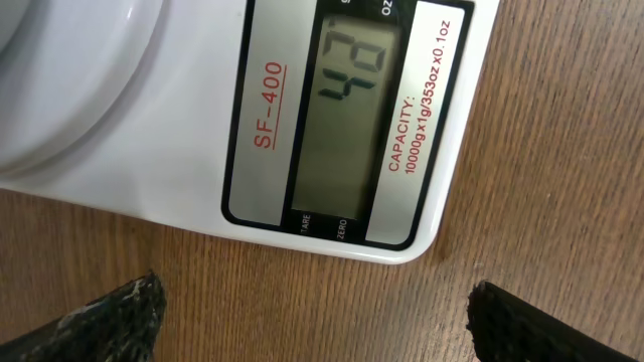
The length of the display at [358, 41] is about 5.2 centimetres.
The true width of the display at [358, 41] is 2.0 centimetres.
Going straight from the display at [358, 41] to the scale at [260, 126] covers 3.4 centimetres.
